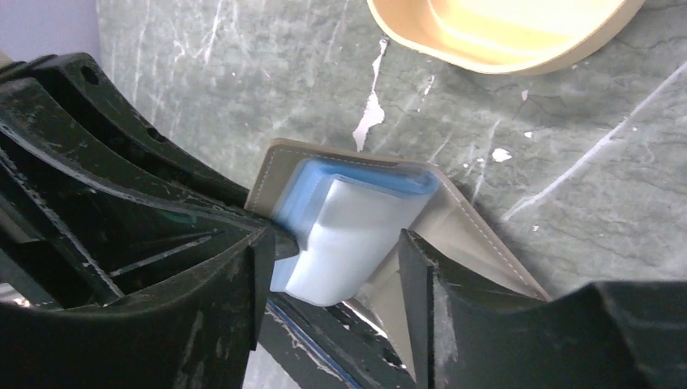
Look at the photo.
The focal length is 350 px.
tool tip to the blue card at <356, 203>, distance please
20mm.
